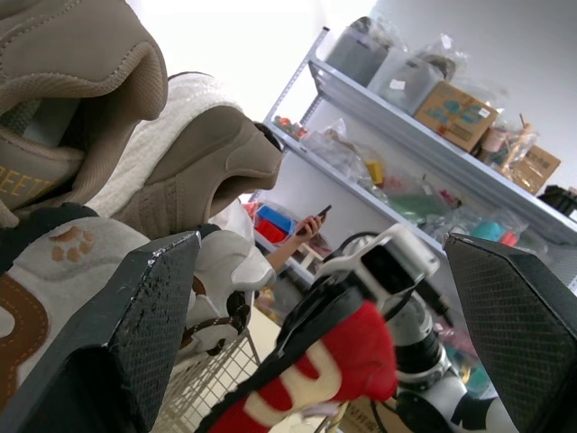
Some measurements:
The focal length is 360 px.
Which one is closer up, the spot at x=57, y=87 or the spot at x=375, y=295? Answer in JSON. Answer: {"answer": "spot at x=57, y=87"}
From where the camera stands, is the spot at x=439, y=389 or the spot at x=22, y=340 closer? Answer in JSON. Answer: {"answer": "spot at x=22, y=340"}
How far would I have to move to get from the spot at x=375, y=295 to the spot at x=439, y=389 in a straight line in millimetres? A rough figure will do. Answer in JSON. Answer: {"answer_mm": 203}
